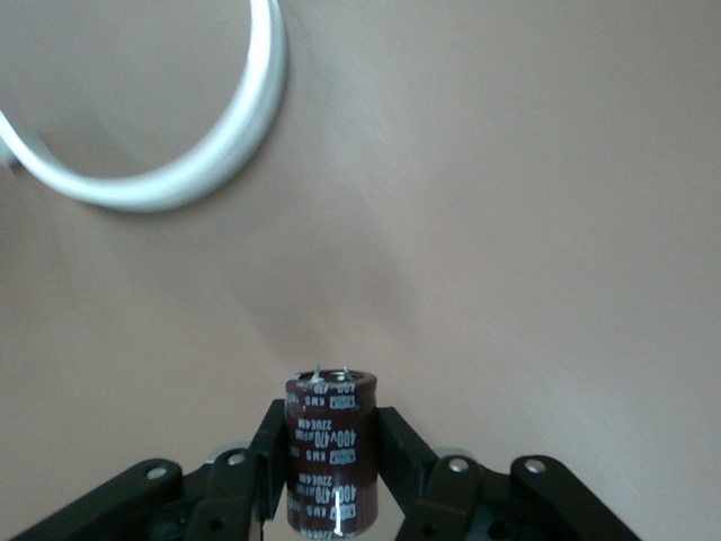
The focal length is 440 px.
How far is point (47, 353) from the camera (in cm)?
24.6
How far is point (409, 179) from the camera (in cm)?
22.2
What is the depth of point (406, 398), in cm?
22.3
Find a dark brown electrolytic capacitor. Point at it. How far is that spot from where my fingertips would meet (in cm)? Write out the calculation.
Where the fingertips would meet: at (336, 440), depth ~ 16.4 cm
Dark brown electrolytic capacitor: at (331, 414), depth ~ 13.6 cm
Ahead = object depth - fingertip depth = 13.6 - 16.4 = -2.8 cm
Right of the fingertips ~ 0.0 cm
Down from the fingertips ~ -1.9 cm
Distance = sqrt(ahead**2 + right**2 + down**2) = sqrt((-2.8)**2 + 0.0**2 + (-1.9)**2) = 3.4 cm
